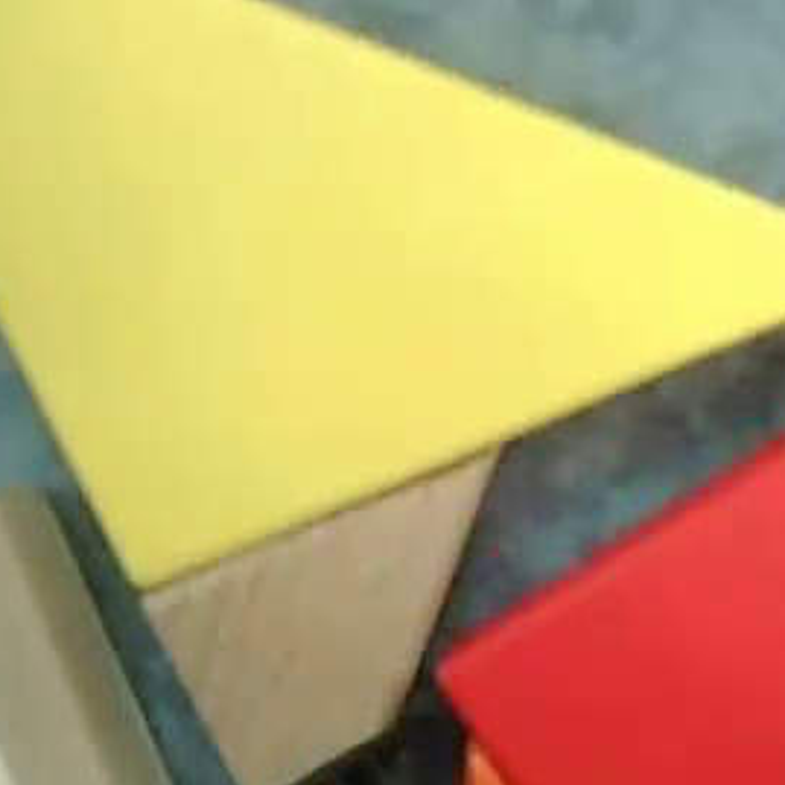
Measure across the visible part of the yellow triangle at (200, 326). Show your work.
Physical size: about 4.6 cm
Edges: (114, 540), (324, 24)
Apparent size = sqrt((324 - 114)^2 + (540 - 24)^2) = 557 px
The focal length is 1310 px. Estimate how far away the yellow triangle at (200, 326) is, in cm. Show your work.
Distance = focal length * physical size / apparent size = 1310 * 4.6 / 557 = 10.8 cm
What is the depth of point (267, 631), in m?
0.115
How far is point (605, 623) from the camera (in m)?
0.108
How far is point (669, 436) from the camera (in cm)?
11.3
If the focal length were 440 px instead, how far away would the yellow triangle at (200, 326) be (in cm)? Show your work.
Distance = focal length * physical size / apparent size = 440 * 4.6 / 557 = 3.6 cm
